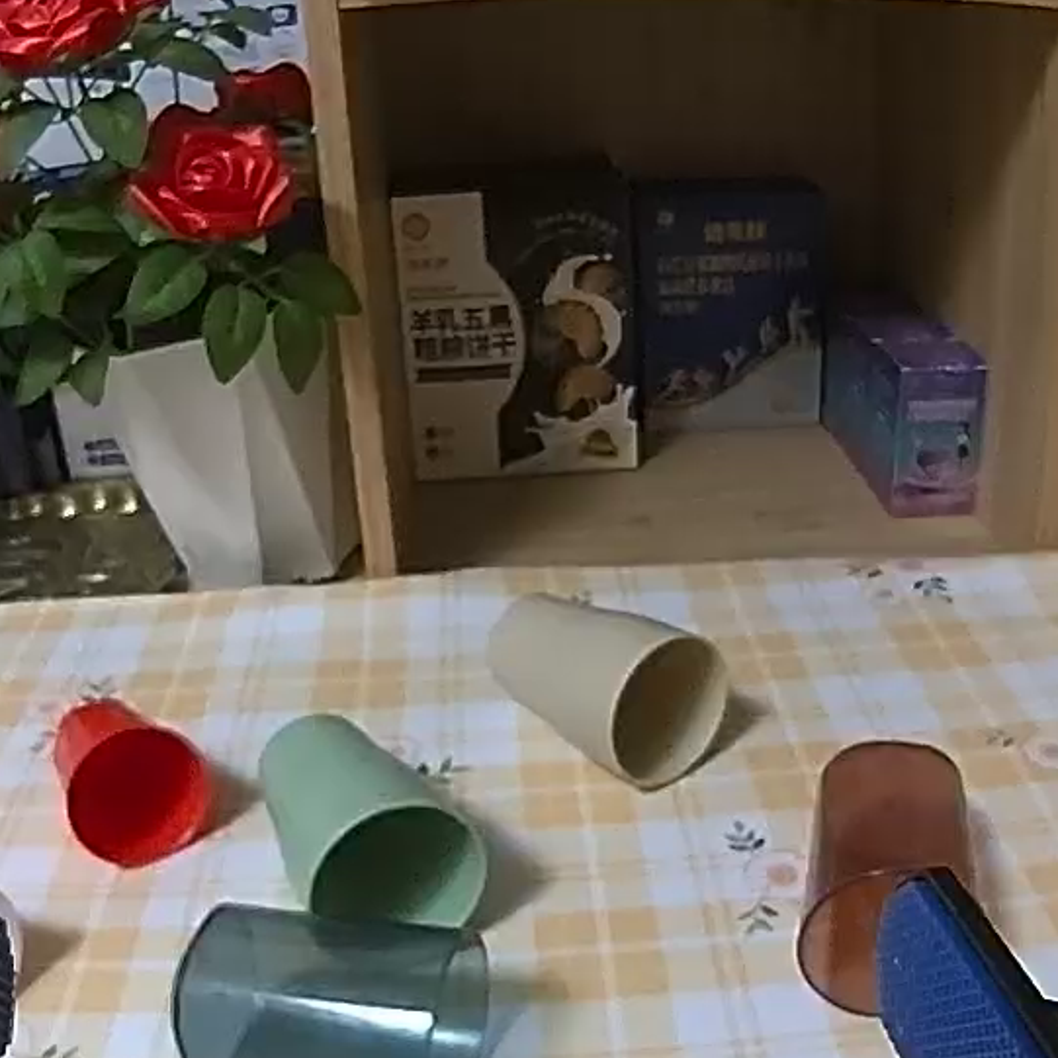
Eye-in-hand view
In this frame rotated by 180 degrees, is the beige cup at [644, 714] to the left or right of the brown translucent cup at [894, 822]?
Right
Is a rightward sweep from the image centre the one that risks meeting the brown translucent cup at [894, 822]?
Yes
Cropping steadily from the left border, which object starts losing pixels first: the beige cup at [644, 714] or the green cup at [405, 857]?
The green cup
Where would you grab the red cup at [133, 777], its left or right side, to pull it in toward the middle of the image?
Right
